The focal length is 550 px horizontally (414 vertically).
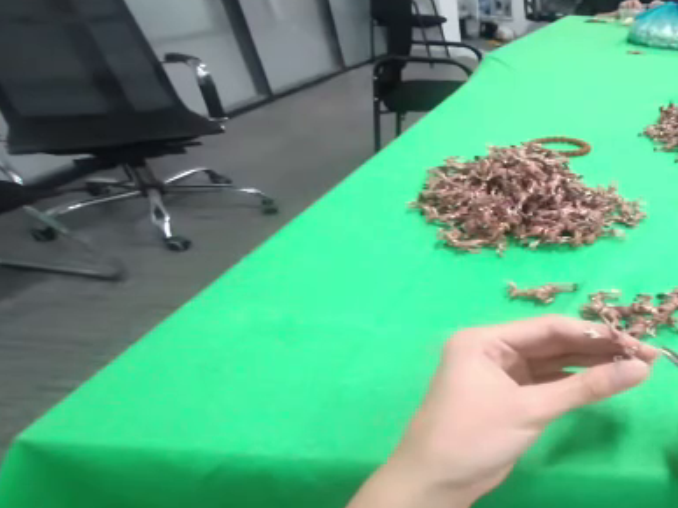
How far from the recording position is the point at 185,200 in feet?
7.99

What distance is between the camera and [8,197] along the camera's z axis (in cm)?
249.0

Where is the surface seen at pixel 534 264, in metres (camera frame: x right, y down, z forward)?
(0.152, 0.009, 0.449)

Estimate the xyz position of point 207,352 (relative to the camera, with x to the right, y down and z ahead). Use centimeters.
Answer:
(-7.5, 8.3, 40.1)

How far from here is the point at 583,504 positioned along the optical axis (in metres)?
0.26

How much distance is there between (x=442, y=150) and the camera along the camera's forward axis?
0.72 meters

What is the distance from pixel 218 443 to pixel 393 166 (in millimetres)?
465

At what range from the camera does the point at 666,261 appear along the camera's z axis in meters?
0.42

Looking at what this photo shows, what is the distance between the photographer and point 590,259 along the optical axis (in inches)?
17.49

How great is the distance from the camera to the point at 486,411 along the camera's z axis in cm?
23.0

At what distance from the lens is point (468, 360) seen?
257 mm

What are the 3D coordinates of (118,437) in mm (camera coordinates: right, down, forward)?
(-105, 127, 344)

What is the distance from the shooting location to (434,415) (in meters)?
0.25
